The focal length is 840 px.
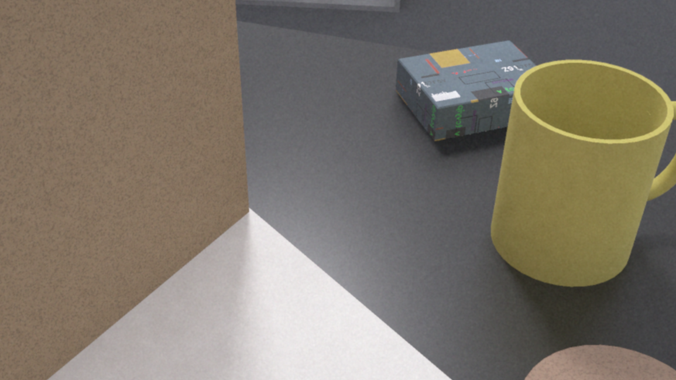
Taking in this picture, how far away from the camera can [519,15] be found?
2472 millimetres

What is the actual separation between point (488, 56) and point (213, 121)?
245 millimetres

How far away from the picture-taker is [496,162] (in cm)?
54.4

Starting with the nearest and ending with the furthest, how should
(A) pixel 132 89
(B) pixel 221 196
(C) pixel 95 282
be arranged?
1. (A) pixel 132 89
2. (C) pixel 95 282
3. (B) pixel 221 196

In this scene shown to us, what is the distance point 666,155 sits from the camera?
55.3cm

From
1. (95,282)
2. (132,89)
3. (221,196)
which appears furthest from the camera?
(221,196)

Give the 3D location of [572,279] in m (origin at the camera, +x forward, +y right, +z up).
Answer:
(0.452, 0.126, -0.048)

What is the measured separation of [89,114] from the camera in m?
0.359

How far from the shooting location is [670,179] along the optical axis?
1.570ft

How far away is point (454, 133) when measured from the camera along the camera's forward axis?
56.3cm

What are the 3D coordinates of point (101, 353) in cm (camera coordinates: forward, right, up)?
(41.2, -11.6, -8.0)

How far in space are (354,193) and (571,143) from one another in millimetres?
155

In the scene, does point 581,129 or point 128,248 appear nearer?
point 128,248

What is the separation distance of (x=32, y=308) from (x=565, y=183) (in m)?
0.259

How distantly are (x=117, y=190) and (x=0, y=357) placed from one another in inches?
3.53

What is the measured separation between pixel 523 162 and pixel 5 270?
252 millimetres

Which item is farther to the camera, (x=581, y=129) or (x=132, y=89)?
(x=581, y=129)

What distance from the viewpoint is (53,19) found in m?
0.324

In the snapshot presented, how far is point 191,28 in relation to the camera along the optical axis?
394 millimetres

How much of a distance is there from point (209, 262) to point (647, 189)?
23.6 centimetres

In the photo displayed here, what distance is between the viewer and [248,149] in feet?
1.808

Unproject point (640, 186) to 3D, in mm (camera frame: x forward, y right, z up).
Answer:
(422, 152, 2)
